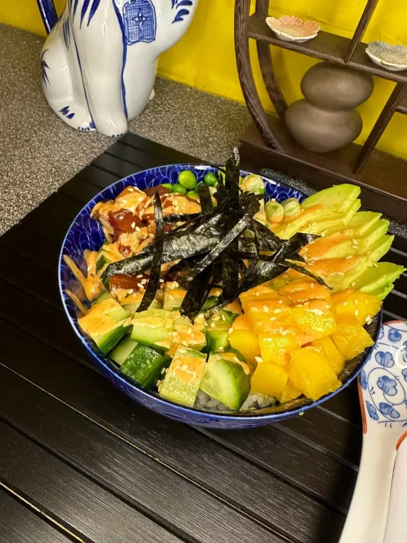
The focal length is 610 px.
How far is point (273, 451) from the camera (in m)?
0.340
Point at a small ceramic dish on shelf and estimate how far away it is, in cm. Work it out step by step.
Position in the image: (293, 28)
Endpoints: (267, 24), (317, 32)
Apparent size = √((317 - 267)² + (32 - 24)²) = 51 px
Physical size ≈ 3.8 cm
Depth = focal length × physical size / apparent size = 610 × 3.8 / 51 = 45.5 cm
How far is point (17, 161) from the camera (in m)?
0.535
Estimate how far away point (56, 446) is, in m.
0.335
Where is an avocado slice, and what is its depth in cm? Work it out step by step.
Position in the image: (349, 244)
Endpoints: (308, 254), (386, 231)
Apparent size = √((386 - 308)² + (254 - 231)²) = 81 px
Physical size ≈ 4.7 cm
Depth = focal length × physical size / apparent size = 610 × 4.7 / 81 = 35.4 cm
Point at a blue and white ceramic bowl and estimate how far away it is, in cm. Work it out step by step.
Position in the image: (151, 400)
Endpoints: (83, 208), (279, 419)
Apparent size = √((279 - 83)² + (419 - 208)²) = 288 px
Physical size ≈ 14.9 cm
Depth = focal length × physical size / apparent size = 610 × 14.9 / 288 = 31.6 cm
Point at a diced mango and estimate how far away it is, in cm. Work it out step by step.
Position in the image: (312, 373)
Endpoints: (294, 351), (328, 392)
Apparent size = √((328 - 294)² + (392 - 351)²) = 53 px
Physical size ≈ 2.6 cm
Depth = focal length × physical size / apparent size = 610 × 2.6 / 53 = 29.9 cm
